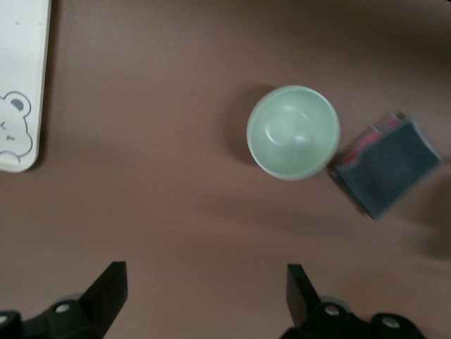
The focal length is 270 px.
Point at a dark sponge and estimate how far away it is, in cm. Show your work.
Pixel: (386, 164)
Opposite edges: (347, 195), (420, 131)
Apparent size = √((420 − 347)² + (195 − 131)²) = 97 px
Real size ≈ 14.4 cm
Depth = focal length × real size / apparent size = 270 × 14.4 / 97 = 40.1 cm
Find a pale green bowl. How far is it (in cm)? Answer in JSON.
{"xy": [293, 133], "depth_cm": 40.0}
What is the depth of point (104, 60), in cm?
36.8
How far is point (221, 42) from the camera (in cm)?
37.1
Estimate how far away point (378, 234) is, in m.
0.468
